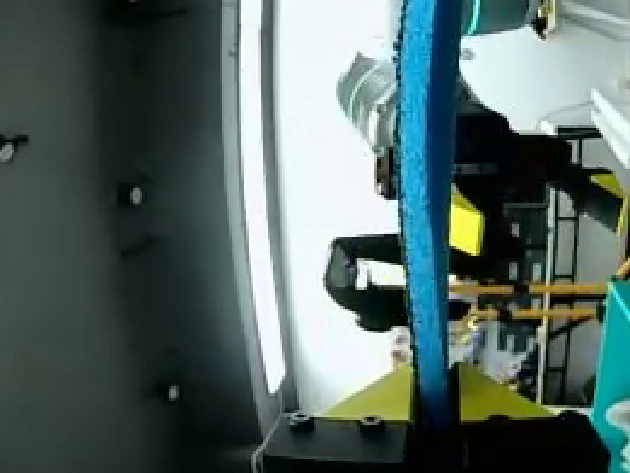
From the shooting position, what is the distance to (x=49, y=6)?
7.619 ft

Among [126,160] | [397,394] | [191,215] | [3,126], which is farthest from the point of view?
[191,215]

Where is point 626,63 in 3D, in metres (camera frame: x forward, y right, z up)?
(2.513, 1.839, 1.022)

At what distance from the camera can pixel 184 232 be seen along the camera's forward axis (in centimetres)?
348.5

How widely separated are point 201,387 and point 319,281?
4.189 feet

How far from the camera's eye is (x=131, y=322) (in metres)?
3.237

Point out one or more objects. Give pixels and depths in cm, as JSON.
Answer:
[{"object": "insole", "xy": [440, 133], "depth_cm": 7.5}]

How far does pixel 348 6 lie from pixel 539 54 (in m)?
1.253

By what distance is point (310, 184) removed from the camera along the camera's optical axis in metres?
3.439

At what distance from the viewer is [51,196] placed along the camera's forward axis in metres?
2.552

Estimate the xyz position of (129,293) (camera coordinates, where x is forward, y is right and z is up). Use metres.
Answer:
(3.220, -1.242, -0.392)

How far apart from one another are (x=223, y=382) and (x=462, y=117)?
3738mm

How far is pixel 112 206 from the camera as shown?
307.1cm

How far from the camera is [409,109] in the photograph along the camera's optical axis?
7.5 cm

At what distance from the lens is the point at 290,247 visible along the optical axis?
3.626m

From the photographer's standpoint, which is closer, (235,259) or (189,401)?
(235,259)

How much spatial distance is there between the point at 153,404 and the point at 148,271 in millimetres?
927

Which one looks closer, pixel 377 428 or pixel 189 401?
pixel 377 428
